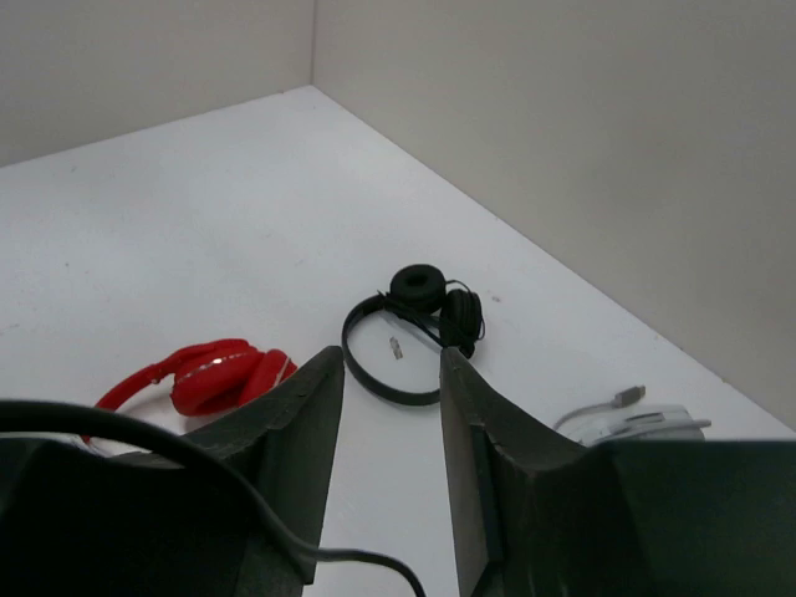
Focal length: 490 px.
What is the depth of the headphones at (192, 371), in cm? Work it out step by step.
Physical span ≈ 6.5 cm
Edges: (188, 346), (201, 414)
Span in the image = √((201 − 188)² + (414 − 346)²) = 69 px
Distance from the camera = focal length × physical span / span in the image = 490 × 6.5 / 69 = 46.2 cm
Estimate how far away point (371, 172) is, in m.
0.795
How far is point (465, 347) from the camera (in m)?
0.555
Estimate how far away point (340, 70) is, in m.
0.869
